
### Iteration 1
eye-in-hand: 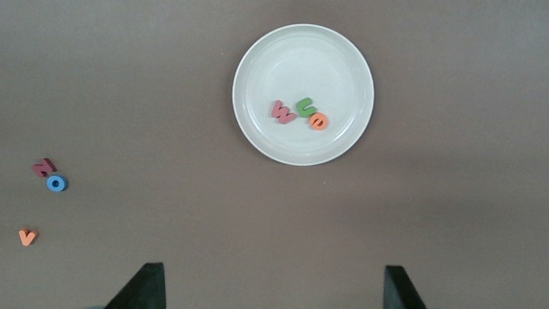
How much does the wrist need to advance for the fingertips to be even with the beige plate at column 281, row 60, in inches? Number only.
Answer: 15.1

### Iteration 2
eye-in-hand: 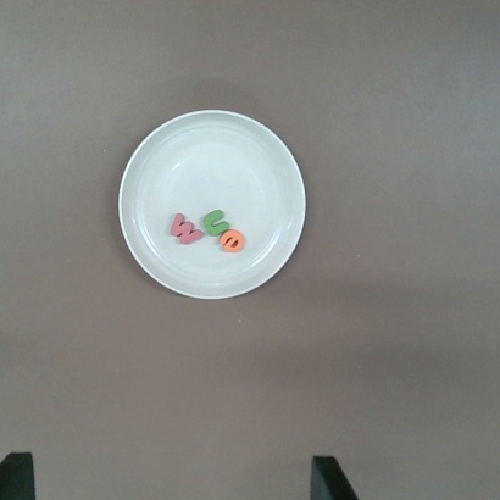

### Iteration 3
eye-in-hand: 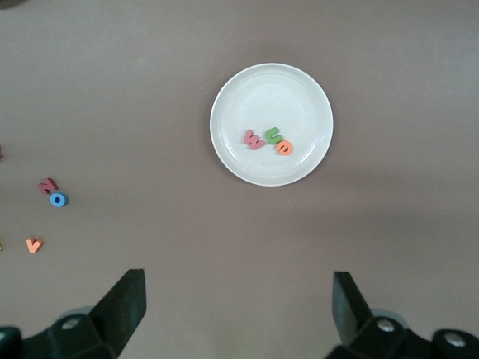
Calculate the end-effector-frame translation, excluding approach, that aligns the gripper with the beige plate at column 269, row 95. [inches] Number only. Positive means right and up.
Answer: [+1.0, +5.0]
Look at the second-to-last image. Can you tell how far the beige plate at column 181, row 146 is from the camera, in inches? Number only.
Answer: 19.6
